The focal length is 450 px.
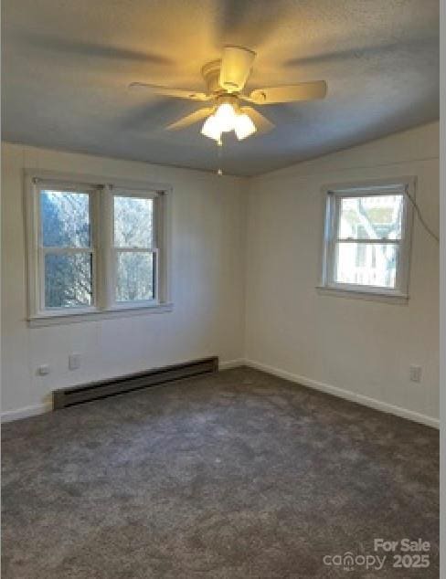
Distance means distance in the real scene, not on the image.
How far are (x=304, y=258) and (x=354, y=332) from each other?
0.91m

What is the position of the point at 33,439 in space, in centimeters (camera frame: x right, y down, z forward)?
(-139, 110, 326)

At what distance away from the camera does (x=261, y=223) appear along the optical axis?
195 inches

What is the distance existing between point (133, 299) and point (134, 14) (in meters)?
2.87

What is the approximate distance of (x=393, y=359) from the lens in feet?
12.6

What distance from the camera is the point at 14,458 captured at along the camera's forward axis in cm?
297

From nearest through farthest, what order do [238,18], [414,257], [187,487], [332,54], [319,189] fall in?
[238,18]
[332,54]
[187,487]
[414,257]
[319,189]

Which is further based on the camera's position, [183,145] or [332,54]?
[183,145]

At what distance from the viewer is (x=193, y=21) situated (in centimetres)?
191

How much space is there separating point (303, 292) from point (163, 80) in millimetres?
2642

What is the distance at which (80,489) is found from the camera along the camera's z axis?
8.63 ft

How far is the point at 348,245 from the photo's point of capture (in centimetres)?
424

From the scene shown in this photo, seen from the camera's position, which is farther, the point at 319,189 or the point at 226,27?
the point at 319,189

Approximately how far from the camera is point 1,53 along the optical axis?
209 centimetres

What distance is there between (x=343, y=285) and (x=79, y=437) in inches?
105

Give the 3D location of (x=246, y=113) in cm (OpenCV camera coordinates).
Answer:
(12, -91, 231)

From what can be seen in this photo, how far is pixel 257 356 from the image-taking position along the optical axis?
516 centimetres

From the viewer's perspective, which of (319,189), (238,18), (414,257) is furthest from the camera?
(319,189)

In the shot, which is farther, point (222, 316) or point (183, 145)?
point (222, 316)

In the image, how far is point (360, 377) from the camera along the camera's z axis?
409 cm

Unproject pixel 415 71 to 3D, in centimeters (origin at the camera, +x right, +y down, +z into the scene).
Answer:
(107, -122, 249)

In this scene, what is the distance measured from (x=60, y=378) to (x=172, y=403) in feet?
3.28

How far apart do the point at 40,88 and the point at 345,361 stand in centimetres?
331
